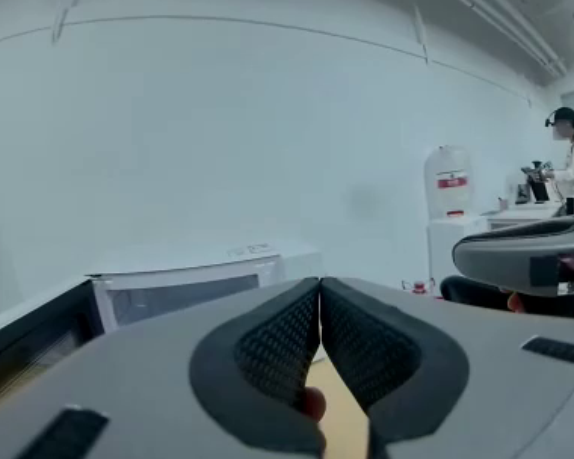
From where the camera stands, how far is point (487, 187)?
1.59m

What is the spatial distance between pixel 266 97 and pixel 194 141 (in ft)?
1.40

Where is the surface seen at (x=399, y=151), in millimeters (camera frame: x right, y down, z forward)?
(718, -473, 1279)

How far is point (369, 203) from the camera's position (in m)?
1.25

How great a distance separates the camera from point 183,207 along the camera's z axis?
100.7 centimetres

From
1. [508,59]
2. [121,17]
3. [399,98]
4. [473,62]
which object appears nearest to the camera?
[121,17]

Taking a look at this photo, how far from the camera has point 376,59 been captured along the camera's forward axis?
116.4 centimetres

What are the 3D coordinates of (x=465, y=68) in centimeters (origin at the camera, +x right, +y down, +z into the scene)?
(174.2, -146.9, 143.0)

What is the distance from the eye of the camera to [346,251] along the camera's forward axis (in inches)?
49.03

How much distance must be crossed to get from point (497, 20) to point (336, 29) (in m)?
2.04

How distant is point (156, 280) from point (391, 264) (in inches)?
51.13

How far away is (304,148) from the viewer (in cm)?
111.3

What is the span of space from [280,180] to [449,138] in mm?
1397

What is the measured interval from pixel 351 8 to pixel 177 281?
6.117 ft

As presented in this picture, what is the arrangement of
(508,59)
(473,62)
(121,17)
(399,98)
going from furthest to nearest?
(508,59), (473,62), (399,98), (121,17)

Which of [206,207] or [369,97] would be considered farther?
[369,97]

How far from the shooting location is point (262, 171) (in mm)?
1075

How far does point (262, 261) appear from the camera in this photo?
434 mm

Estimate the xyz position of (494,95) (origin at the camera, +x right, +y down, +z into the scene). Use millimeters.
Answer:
(2274, -1326, 1587)

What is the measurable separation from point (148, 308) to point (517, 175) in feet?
10.63

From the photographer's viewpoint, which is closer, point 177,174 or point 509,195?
point 177,174

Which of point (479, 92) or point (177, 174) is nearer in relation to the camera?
point (177, 174)

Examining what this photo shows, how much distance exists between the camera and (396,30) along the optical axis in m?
1.19
